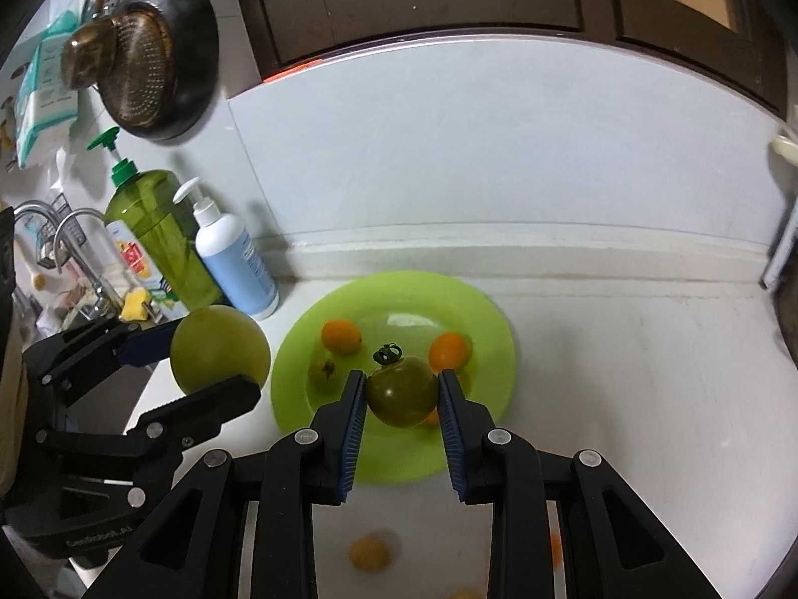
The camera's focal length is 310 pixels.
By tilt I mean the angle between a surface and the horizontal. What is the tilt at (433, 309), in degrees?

approximately 24°

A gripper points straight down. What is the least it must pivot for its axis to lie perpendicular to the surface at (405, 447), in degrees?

approximately 19°

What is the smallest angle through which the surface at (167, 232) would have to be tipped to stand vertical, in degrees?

approximately 2°

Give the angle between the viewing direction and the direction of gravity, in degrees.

approximately 45°

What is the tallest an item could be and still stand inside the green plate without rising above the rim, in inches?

approximately 0.6 inches

